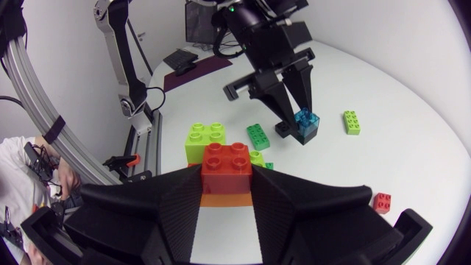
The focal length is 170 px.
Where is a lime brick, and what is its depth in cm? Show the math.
Pixel: (203, 135)
Endpoints: (184, 143), (225, 142)
Apparent size = sqrt((225 - 184)^2 + (143 - 142)^2) = 41 px
Physical size ≈ 3.2 cm
Distance from the camera = focal length * physical size / apparent size = 170 * 3.2 / 41 = 13.3 cm
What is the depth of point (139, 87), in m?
0.41
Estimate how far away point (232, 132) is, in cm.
41.6
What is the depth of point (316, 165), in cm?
28.7
